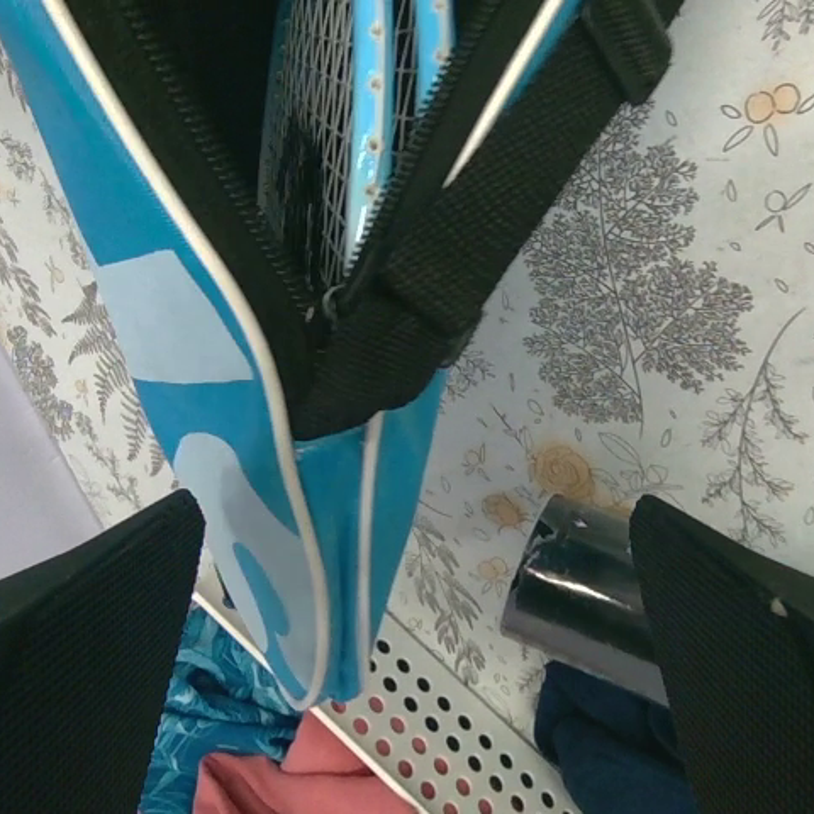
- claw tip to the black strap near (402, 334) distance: 0.04 m
